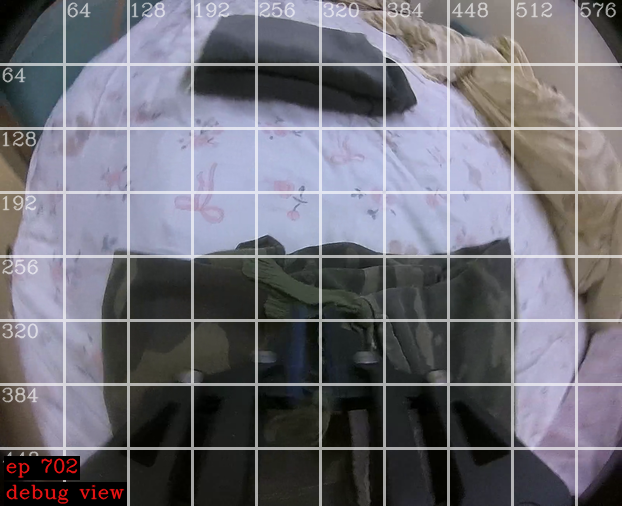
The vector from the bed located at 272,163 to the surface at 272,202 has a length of 0.05 m.
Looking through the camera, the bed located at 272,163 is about 0.23 m away.
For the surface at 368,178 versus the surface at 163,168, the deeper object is the surface at 368,178.
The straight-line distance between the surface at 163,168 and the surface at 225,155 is 0.07 m.
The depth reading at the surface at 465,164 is 0.34 m.
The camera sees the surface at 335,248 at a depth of 0.20 m.
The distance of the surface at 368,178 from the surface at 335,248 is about 0.11 m.
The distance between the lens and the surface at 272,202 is 0.22 m.
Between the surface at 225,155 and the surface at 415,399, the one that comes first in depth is the surface at 415,399.
